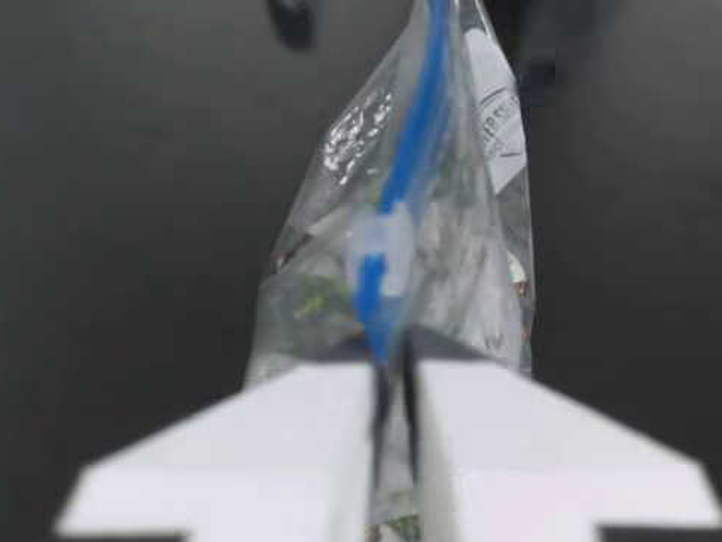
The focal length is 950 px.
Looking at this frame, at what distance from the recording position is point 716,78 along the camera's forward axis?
41.7cm

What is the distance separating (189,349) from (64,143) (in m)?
0.11

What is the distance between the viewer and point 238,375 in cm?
29.6

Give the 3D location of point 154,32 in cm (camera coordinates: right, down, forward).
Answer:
(-8.7, -10.0, 40.4)

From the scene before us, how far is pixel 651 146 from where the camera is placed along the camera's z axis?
1.266 feet

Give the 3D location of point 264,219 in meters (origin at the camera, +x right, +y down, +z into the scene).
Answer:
(-0.034, -0.018, 0.338)

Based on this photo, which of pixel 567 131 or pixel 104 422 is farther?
pixel 567 131

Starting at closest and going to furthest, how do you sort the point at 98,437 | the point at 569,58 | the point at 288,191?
the point at 98,437
the point at 288,191
the point at 569,58

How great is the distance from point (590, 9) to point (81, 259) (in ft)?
0.87

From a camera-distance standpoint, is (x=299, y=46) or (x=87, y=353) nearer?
(x=87, y=353)

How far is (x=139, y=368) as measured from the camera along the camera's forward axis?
295mm

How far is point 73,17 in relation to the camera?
40.8 cm

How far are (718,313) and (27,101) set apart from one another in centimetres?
27.0

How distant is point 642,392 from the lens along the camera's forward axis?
1.008 ft

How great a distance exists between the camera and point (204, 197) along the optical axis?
343 mm

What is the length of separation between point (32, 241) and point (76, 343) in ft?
0.15

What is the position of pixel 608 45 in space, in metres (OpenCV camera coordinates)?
(0.112, -0.103, 0.431)

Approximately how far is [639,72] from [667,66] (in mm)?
15

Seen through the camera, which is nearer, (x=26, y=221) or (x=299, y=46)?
(x=26, y=221)

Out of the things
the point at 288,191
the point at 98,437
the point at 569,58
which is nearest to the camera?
the point at 98,437

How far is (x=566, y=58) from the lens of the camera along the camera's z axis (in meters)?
0.42

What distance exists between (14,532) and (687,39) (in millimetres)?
350

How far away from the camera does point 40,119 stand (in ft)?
1.20
